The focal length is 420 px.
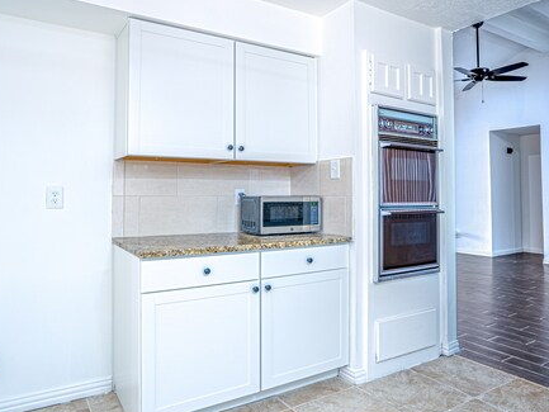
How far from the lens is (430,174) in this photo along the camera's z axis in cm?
283

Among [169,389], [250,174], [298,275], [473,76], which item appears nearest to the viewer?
[169,389]

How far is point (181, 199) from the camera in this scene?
2622 millimetres

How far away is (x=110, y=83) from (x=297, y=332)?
1.80 meters

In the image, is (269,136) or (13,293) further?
(269,136)

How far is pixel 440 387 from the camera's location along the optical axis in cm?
251

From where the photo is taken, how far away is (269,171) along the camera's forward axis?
2.99m

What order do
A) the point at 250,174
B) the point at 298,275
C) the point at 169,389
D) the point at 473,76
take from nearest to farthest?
the point at 169,389, the point at 298,275, the point at 250,174, the point at 473,76

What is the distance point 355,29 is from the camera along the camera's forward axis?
2.53 metres

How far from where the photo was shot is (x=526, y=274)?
5.90 metres

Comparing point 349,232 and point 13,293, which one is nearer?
point 13,293

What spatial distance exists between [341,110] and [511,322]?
8.47 ft

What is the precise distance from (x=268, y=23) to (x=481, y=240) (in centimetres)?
655

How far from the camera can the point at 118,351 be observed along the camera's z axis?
230cm

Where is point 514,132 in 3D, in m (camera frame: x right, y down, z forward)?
(4.26, -1.32, 7.47)

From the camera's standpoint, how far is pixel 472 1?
8.41 feet

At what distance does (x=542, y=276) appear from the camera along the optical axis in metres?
5.72

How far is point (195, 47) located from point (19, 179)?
3.91 feet

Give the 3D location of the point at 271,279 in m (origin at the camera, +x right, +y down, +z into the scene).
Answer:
(-0.02, 0.39, 2.27)

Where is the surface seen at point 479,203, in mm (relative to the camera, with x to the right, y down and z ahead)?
(3695, -57, 7613)

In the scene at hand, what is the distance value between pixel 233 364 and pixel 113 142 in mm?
1420

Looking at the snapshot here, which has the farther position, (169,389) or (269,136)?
(269,136)

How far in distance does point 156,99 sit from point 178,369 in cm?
138
